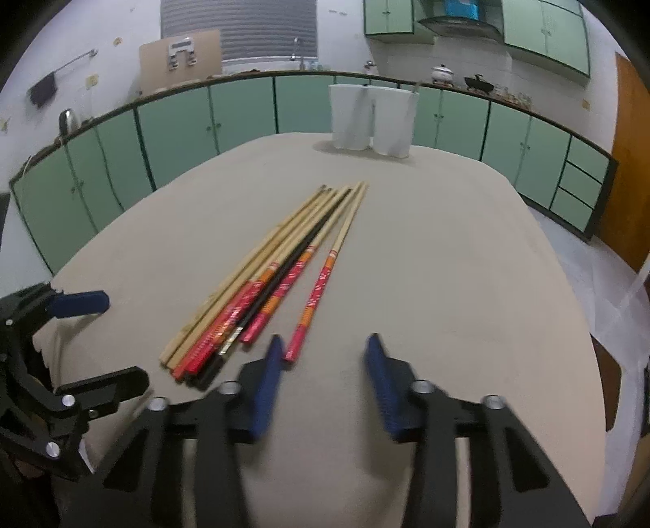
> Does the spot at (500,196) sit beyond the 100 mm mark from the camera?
Yes
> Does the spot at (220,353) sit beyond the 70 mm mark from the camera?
Yes
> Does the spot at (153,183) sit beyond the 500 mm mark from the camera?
Yes
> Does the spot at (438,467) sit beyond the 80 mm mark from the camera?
No
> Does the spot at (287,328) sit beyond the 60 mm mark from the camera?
Yes
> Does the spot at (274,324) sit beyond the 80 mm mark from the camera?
Yes
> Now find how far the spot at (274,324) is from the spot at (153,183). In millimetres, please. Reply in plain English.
The spot at (153,183) and the spot at (274,324) sit about 1473 mm from each other.
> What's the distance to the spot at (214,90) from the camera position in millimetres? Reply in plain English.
The spot at (214,90) appears at a camera distance of 1030 mm.
